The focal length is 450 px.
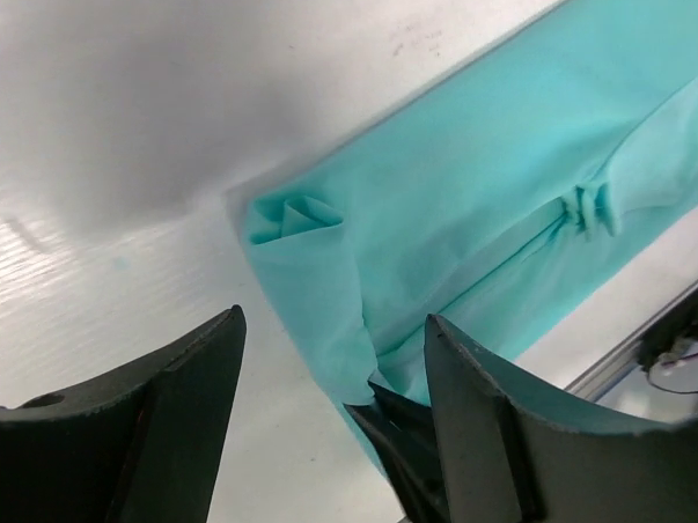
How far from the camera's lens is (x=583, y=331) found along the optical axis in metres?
0.427

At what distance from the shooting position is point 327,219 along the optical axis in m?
0.202

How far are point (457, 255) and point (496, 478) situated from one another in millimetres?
206

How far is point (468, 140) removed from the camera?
234mm

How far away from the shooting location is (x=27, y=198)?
0.150 meters

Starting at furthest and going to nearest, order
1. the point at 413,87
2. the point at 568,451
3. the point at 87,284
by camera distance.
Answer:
1. the point at 413,87
2. the point at 87,284
3. the point at 568,451

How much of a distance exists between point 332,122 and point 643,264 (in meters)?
0.376

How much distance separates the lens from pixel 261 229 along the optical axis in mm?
195

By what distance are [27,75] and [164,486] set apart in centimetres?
12.7

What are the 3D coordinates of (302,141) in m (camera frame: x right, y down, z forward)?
(-0.019, -0.050, 0.192)

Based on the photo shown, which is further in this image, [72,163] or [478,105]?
[478,105]

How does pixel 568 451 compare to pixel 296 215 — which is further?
pixel 296 215

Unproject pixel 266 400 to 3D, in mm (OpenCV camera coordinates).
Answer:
(-46, 78, 252)

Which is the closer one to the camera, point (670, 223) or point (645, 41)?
point (645, 41)

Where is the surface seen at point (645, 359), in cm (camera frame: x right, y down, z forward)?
(35.7, 11.8, 53.7)

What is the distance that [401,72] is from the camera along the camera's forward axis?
0.659 ft

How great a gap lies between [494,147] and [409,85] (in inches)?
2.65

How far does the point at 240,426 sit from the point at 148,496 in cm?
17.7

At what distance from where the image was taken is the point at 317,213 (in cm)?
20.1

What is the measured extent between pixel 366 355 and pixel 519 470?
0.603 feet

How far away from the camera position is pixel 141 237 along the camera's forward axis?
0.175 metres

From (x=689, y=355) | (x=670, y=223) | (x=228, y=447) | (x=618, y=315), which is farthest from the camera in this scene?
(x=689, y=355)

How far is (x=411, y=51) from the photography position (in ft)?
0.653
